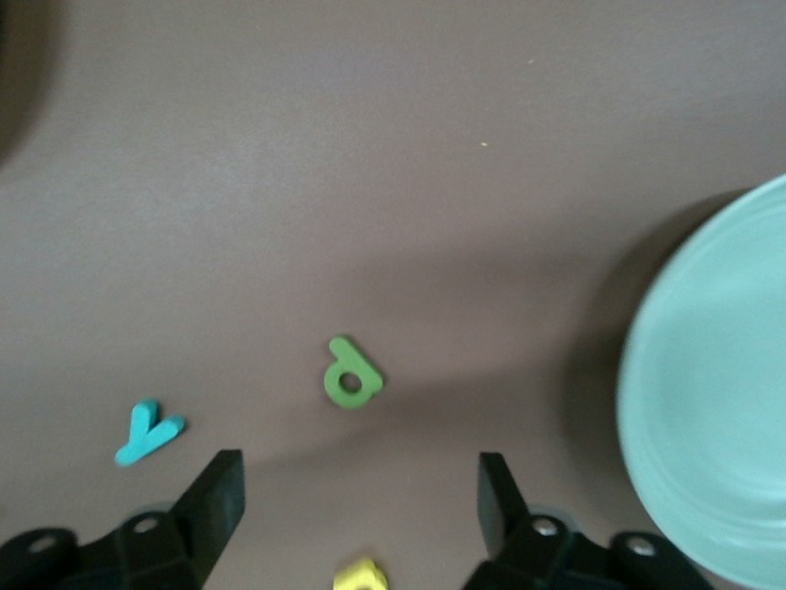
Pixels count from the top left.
| fingertips to the blue plate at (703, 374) along approach axis | 6.0 centimeters. |
| end effector centering move for the blue plate | Right: 15.6 centimeters and up: 1.6 centimeters. |
